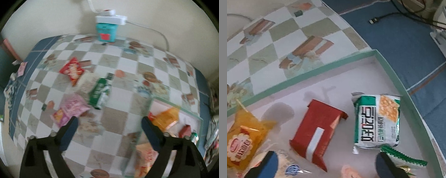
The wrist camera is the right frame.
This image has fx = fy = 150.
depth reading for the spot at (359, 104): 173 mm
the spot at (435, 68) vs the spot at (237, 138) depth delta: 80 mm
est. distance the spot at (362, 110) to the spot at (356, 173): 74 mm
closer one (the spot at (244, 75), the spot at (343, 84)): The spot at (343, 84)
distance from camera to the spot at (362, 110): 167 mm
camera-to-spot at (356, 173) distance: 148 mm
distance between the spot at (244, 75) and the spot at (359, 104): 230 mm
